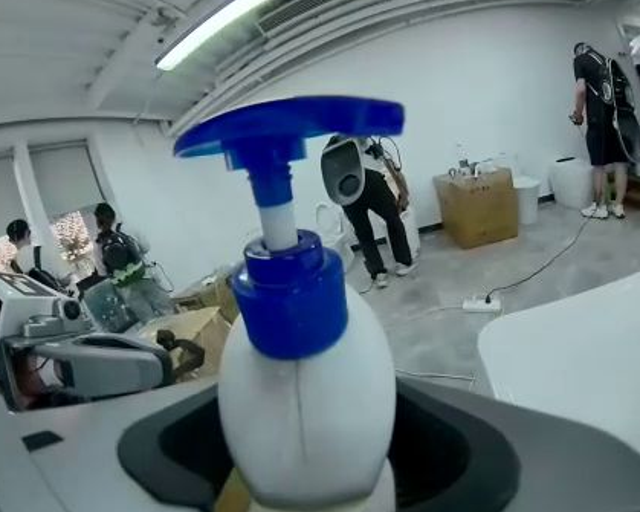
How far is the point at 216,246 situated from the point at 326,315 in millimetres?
3595

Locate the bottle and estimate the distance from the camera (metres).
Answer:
[301,372], 0.064 metres

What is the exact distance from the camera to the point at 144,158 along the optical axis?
93.49 inches

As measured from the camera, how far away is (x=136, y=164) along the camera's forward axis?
2.27 metres

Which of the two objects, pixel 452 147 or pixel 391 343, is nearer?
pixel 391 343

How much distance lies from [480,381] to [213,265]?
338.6cm

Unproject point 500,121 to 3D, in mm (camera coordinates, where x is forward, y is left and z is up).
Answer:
(2088, -2097, 1587)

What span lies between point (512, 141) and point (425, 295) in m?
2.29

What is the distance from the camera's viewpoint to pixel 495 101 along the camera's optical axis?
2.02 meters

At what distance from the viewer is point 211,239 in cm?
324.9

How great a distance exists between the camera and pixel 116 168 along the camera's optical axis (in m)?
2.02

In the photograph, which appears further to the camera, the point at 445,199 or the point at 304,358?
the point at 445,199

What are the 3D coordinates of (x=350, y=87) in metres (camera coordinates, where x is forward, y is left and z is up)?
(2.421, -0.369, 2.016)

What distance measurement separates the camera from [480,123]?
2.17 m

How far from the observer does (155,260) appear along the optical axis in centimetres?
234.6

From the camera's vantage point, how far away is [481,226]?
1864 millimetres

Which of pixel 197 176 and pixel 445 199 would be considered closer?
pixel 445 199

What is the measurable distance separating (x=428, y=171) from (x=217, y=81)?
280.3cm
